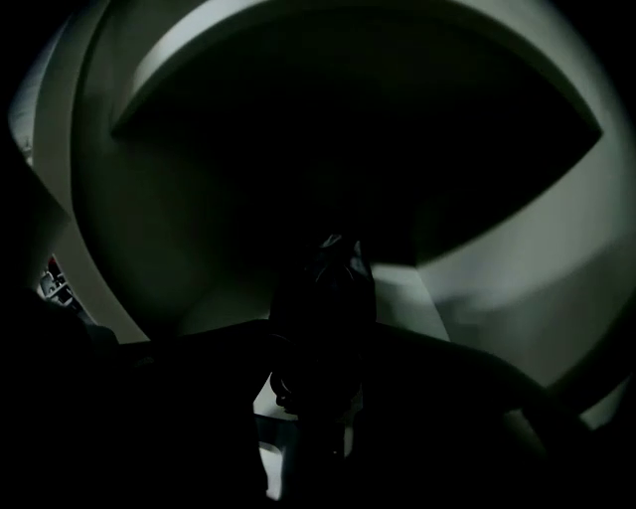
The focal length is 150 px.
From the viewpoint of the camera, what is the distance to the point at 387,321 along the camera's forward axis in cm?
15.0

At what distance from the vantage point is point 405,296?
0.181m

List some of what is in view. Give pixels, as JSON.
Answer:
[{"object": "black folded umbrella", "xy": [323, 308]}]

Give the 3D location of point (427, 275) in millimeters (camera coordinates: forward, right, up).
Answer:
(186, 155, -36)

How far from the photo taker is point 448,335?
118 millimetres

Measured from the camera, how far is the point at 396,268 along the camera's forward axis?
235 mm

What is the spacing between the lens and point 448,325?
0.122m

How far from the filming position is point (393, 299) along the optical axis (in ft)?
0.583

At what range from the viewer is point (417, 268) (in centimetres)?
22.0

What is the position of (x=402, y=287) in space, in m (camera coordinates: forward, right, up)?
(0.195, 0.120, -0.054)

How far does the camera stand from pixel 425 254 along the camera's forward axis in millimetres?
197
